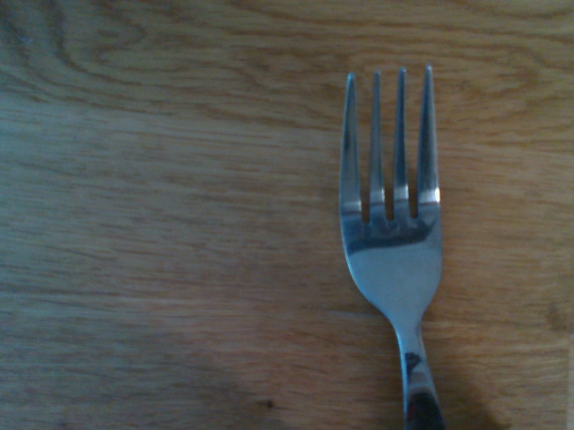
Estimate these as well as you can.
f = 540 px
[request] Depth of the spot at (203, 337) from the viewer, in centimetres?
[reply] ~14.9cm
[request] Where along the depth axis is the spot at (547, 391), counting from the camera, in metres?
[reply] ~0.149m
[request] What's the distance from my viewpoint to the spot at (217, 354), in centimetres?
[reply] ~14.9cm
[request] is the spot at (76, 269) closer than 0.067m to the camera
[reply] no
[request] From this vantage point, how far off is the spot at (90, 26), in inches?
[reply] ~6.2in
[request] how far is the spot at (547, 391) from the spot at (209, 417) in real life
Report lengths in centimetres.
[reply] ~9.2cm
